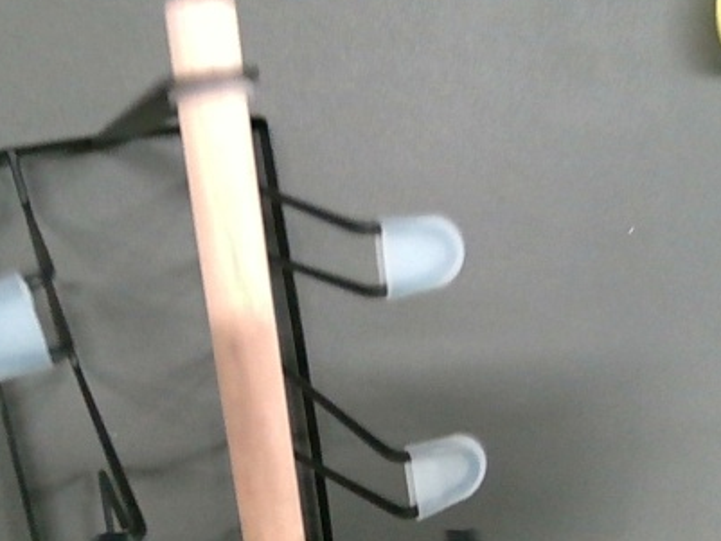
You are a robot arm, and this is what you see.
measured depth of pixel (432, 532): 37.8 centimeters
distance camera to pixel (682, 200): 43.7 centimeters
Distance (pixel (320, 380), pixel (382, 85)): 14.6 centimeters
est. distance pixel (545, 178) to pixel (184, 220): 19.9 centimeters
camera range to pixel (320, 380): 34.3 centimeters
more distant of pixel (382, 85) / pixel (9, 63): pixel (382, 85)
